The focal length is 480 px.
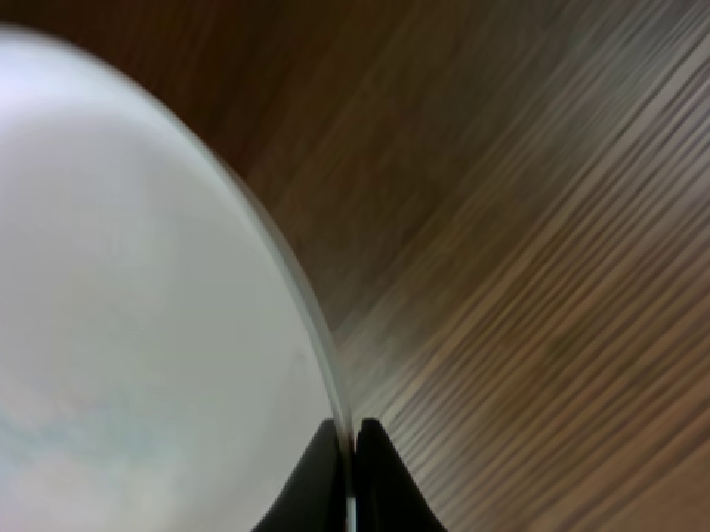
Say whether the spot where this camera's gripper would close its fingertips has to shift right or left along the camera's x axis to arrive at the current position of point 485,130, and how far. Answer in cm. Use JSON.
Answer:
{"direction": "right", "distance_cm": 4.4}

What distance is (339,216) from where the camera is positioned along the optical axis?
16.7 centimetres

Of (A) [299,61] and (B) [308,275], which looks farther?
(B) [308,275]

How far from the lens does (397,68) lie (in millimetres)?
147

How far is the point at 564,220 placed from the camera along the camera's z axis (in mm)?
172

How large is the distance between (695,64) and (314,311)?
15.2 cm

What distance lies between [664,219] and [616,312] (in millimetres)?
40

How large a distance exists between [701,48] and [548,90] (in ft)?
0.161

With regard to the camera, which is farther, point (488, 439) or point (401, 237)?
point (488, 439)

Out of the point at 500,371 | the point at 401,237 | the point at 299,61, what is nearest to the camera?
the point at 299,61

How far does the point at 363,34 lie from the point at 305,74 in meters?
0.021

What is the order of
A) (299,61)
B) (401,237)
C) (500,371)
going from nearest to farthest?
(299,61) → (401,237) → (500,371)

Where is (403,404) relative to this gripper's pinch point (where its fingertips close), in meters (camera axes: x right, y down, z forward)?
(0.022, 0.024, 0.110)

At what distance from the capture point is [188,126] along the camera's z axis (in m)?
0.152

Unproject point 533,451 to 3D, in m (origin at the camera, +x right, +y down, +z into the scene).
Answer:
(0.082, 0.085, 0.220)

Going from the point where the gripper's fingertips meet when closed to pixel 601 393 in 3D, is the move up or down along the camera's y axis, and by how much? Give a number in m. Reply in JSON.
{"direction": "down", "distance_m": 0.021}

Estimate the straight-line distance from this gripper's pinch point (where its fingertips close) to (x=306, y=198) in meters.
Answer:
0.091

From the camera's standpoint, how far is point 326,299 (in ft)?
0.594

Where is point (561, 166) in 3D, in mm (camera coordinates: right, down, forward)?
(70, -34, 163)

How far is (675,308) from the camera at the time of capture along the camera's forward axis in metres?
0.189

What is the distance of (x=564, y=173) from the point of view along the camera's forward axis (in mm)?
164

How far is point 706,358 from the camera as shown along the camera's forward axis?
201mm

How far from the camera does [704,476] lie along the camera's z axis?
0.232 m

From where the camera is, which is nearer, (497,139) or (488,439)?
(497,139)

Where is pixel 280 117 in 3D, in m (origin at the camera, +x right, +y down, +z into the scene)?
(-0.024, -0.047, 0.152)

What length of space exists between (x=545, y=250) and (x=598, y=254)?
21 mm

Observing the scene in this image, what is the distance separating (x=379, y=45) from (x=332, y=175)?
43mm
